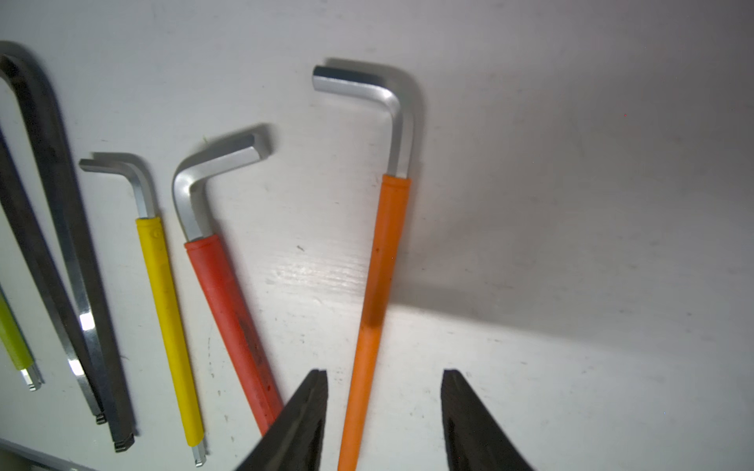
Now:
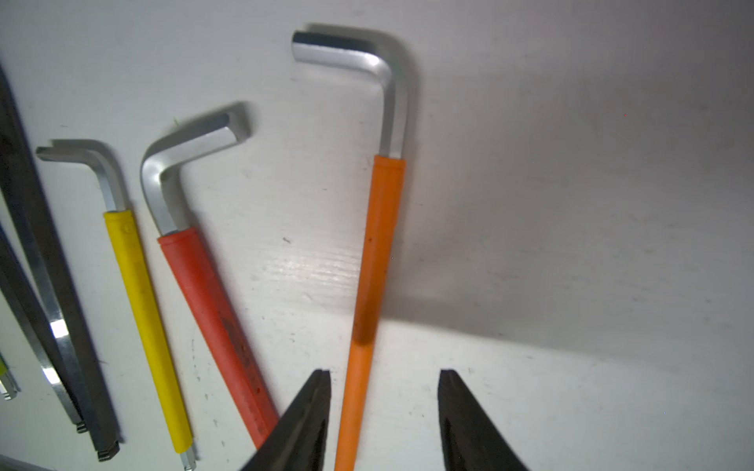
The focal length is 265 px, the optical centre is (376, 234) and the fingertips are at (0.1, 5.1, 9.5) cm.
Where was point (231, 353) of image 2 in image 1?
[246, 351]
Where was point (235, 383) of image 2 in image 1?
[248, 380]
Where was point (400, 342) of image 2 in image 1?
[403, 346]
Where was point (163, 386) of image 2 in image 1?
[180, 381]
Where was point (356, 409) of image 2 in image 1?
[360, 408]
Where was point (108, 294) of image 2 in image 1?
[134, 293]
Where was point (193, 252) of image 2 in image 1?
[215, 257]
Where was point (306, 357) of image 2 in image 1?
[314, 357]
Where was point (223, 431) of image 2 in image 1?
[233, 427]
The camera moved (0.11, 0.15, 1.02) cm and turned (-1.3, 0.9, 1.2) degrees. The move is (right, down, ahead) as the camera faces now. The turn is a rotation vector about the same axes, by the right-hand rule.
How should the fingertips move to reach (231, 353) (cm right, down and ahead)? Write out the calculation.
Same point in image 1: (246, 351)
Lens distortion: small
With the camera's turn undone = (246, 351) rotated by (1.3, -0.9, -1.2) degrees = (245, 347)
Disparity in x = 245 − 231 = 14 px
Pixels from centre = 245 − 376 = -131 px
Depth = (focal length × move right − pixels from centre × move ahead) ÷ disparity = (265 × 0.11 − (-131) × 1.02) ÷ 14 = (29.15 − (-133.62)) ÷ 14 = 162.77 ÷ 14 = 11.6 cm
Right of the camera ≈ -6.4 cm
Down from the camera ≈ 4.8 cm
Offset = (right, down, depth) − fingertips = (-6.4, 4.8, 11.6) − (0.1, 5.1, 9.5) = (-6.5, -0.3, 2.1) cm
Would closing now pinch that exact spot? no
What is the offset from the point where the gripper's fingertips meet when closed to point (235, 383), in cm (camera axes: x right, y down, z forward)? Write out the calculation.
Same point in image 1: (248, 380)
Lens distortion: small
With the camera's turn undone = (248, 380) rotated by (1.3, -0.9, -1.2) degrees = (247, 376)
Disparity in x = 247 − 235 = 12 px
Pixels from centre = 247 − 376 = -129 px
Depth = (focal length × move right − pixels from centre × move ahead) ÷ disparity = (265 × 0.11 − (-129) × 1.02) ÷ 12 = (29.15 − (-131.58)) ÷ 12 = 160.73 ÷ 12 = 13.4 cm
Right of the camera ≈ -7.2 cm
Down from the camera ≈ 7.0 cm
Offset = (right, down, depth) − fingertips = (-7.2, 7.0, 13.4) − (0.1, 5.1, 9.5) = (-7.3, 1.9, 3.9) cm
Would closing now pinch that exact spot? no
